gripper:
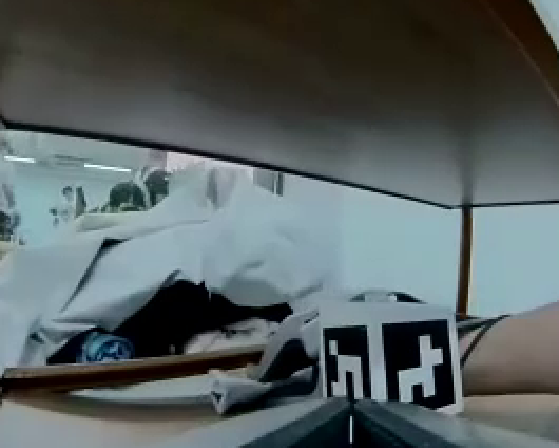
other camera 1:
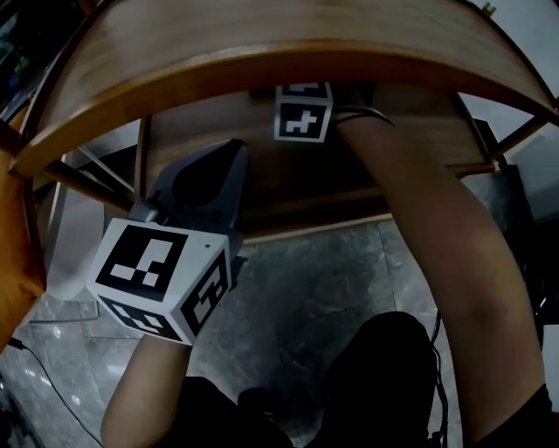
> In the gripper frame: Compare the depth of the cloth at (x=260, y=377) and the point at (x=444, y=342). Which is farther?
The cloth at (x=260, y=377) is further away.
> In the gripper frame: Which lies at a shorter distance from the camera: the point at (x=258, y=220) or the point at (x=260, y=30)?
the point at (x=260, y=30)
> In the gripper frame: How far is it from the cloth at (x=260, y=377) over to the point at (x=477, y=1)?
Straight line: 11.9in.
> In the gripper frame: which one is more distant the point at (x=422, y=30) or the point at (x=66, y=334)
The point at (x=66, y=334) is further.
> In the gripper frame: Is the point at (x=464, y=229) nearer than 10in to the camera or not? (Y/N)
N.
